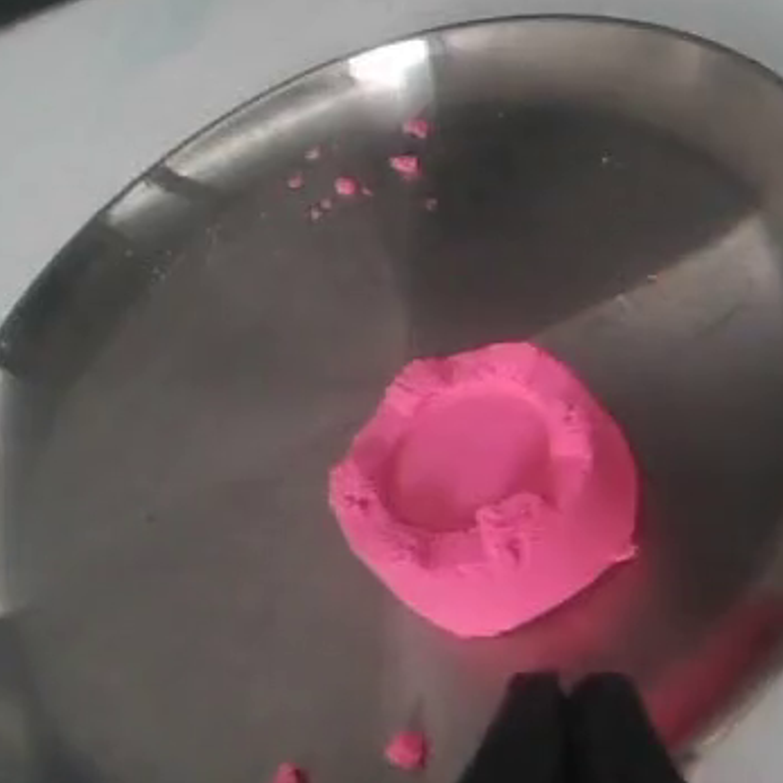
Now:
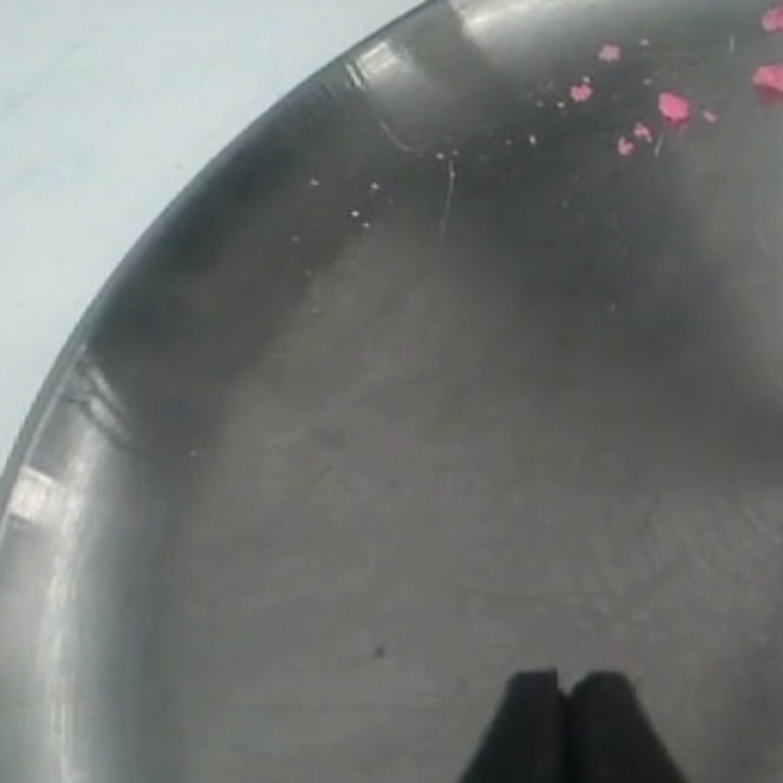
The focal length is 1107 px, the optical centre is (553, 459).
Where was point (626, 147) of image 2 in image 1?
[316, 215]
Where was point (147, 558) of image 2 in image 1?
[21, 474]
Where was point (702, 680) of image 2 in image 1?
[302, 506]
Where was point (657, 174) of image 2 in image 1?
[329, 231]
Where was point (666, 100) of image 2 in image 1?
[340, 185]
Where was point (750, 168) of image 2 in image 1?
[381, 224]
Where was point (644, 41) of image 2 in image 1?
[333, 149]
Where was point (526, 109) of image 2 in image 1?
[261, 196]
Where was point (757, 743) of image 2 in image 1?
[321, 533]
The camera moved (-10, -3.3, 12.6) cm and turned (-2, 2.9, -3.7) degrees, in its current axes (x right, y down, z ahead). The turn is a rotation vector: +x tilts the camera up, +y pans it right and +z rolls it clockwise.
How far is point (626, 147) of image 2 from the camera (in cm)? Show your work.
In image 1: (316, 215)
Lens distortion: small
With the camera's turn undone = (316, 215) rotated by (2, -2.9, 3.7) degrees = (272, 154)
Shift in x = 272 - 626 = -354 px
Pixels from centre = 272 - 553 = -281 px
Depth = (focal length · move right - pixels from centre · move ahead) / shift = (1107 · (-10) - (-281) · 12.6) / (-354) = (-11070 - (-3540.6)) / (-354) = -7529.4 / (-354) = 21.3 cm
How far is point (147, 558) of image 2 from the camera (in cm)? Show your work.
In image 1: (21, 474)
Lens distortion: small
With the camera's turn undone = (21, 474) rotated by (2, -2.9, 3.7) degrees = (-49, 398)
Shift in x = -49 - 147 = -196 px
Pixels from centre = -49 - 553 = -602 px
Depth = (focal length · move right - pixels from centre · move ahead) / shift = (1107 · (-10) - (-602) · 12.6) / (-196) = (-11070 - (-7585.2)) / (-196) = -3484.8 / (-196) = 17.8 cm
